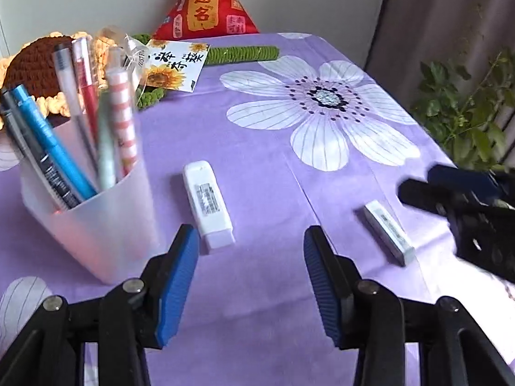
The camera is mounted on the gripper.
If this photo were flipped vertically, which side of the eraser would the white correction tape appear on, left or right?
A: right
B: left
B: left
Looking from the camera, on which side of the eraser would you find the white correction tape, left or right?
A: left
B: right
A: left
